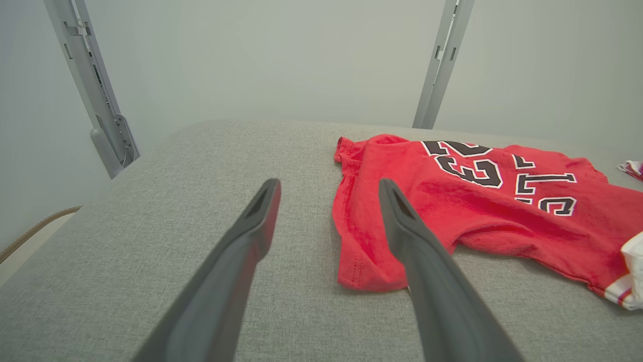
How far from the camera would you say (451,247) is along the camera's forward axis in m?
0.231

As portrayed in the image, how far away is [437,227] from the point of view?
0.240 metres

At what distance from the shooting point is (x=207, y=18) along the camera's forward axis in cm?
65.9

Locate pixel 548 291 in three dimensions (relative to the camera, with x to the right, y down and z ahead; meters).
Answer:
(0.206, 0.107, 0.211)

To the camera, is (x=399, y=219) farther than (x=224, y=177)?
No

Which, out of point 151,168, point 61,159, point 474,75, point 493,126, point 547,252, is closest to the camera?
point 547,252

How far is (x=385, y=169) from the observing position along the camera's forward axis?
297 millimetres

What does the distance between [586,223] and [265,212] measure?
1.166 ft

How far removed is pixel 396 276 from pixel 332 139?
272 mm

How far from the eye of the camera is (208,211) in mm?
266

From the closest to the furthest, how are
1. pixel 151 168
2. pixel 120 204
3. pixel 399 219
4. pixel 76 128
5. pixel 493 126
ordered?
pixel 399 219 < pixel 120 204 < pixel 151 168 < pixel 76 128 < pixel 493 126

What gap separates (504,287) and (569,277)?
0.220 feet

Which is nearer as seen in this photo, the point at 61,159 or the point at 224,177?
the point at 224,177

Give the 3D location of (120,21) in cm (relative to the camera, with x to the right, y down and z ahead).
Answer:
(-55.8, -42.6, 65.2)

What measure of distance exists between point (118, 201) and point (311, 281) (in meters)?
0.248

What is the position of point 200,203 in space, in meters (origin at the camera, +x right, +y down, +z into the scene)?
(-0.136, 0.034, 0.276)

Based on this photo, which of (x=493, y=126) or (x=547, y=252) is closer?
(x=547, y=252)

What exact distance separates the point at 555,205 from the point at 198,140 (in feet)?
1.653

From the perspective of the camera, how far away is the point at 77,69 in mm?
601

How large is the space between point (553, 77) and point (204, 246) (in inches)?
41.66

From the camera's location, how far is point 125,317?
0.178 metres

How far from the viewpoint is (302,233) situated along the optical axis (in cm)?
24.8

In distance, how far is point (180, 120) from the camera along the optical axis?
2.667 ft
